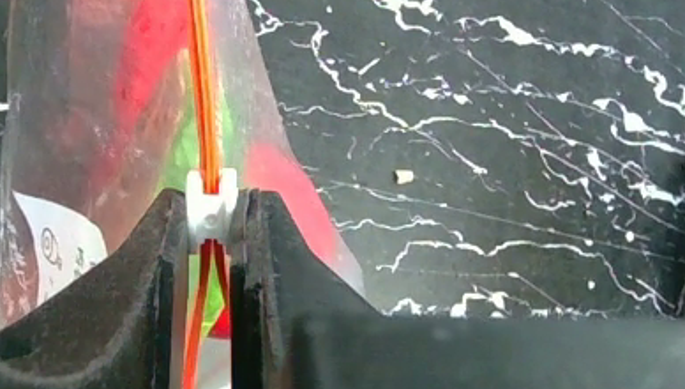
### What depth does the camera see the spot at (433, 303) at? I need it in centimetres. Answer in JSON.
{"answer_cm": 45.8}

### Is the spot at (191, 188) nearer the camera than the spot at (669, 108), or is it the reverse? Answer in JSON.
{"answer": "spot at (191, 188)"}

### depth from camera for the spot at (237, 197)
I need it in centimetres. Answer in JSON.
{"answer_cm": 13.7}

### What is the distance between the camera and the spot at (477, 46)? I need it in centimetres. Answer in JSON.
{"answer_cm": 49.8}

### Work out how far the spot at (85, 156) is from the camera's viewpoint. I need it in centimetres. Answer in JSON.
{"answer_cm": 15.9}

